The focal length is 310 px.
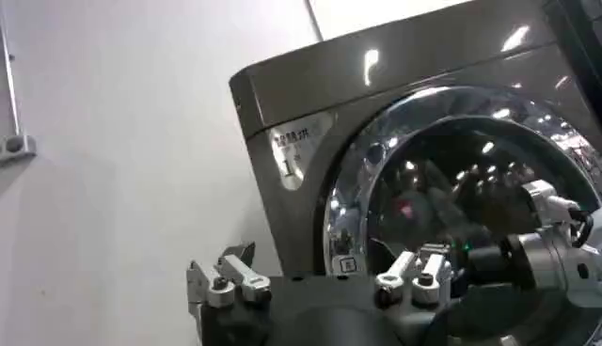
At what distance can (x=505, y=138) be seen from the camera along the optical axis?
23.53 inches

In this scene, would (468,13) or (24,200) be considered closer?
(468,13)

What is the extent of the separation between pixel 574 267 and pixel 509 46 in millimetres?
456

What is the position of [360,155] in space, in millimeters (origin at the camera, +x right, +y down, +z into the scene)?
(111, -32, 561)

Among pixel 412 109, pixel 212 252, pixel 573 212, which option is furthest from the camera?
pixel 212 252

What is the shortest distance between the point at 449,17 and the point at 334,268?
1.805 ft

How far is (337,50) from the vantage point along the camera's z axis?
612mm

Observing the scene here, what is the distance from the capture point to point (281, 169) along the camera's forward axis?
590 millimetres

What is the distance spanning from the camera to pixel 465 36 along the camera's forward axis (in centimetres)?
62.3

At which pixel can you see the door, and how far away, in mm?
(451, 178), 619 mm

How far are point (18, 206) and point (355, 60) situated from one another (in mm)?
1491

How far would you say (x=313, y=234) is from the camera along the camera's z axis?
22.44 inches

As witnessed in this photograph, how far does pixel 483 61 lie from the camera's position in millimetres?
617

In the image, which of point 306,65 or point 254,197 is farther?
point 254,197

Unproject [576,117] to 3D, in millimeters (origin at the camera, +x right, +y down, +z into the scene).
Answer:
(534, -109, 594)

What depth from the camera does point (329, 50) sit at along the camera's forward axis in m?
0.61

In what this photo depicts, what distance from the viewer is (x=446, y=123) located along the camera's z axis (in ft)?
1.90

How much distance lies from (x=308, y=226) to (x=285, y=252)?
2.57 inches
